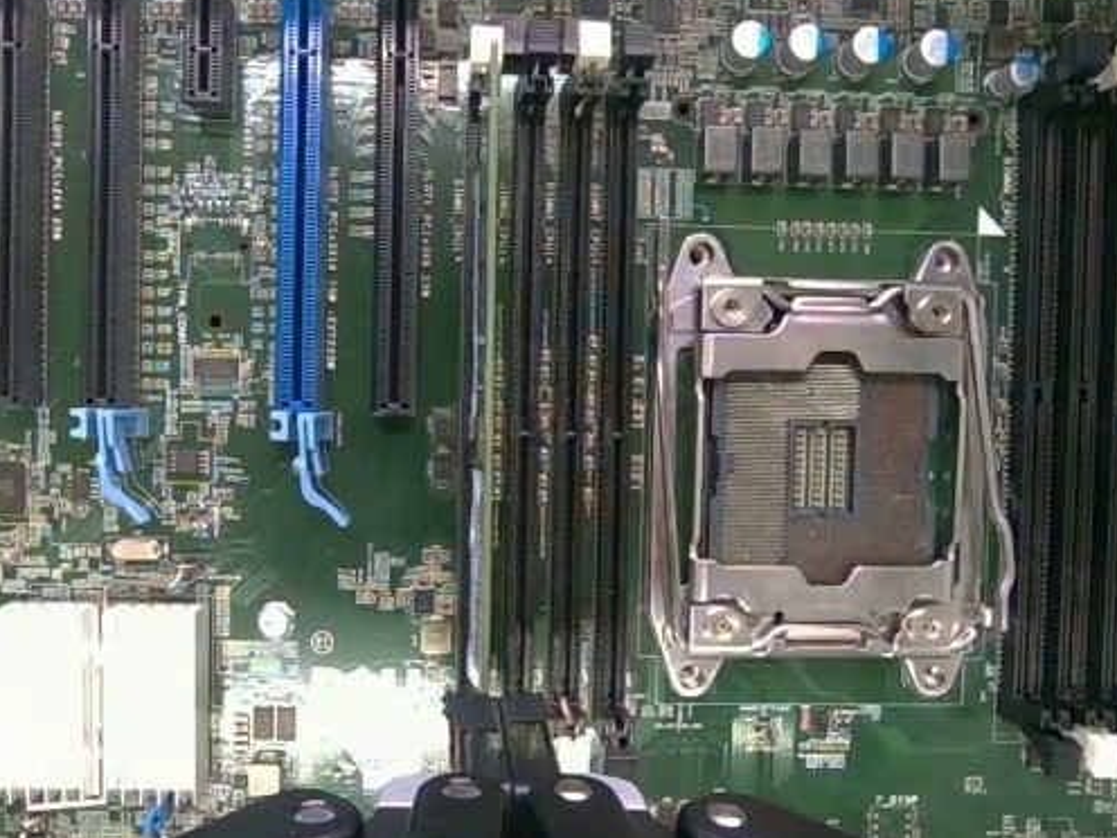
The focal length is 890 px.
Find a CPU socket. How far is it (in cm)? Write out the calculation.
Location: (827, 512)
Opposite edges: (829, 655), (833, 279)
Size in pixels = √((833 − 829)² + (655 − 279)²) = 376 px
Real size ≈ 8.4 cm
Depth = focal length × real size ÷ size in pixels = 890 × 8.4 ÷ 376 = 19.9 cm
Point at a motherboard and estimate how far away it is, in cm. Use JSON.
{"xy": [320, 316], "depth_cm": 19.2}
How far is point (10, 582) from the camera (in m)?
0.196
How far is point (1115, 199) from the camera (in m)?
0.199
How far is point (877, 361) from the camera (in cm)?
19.2
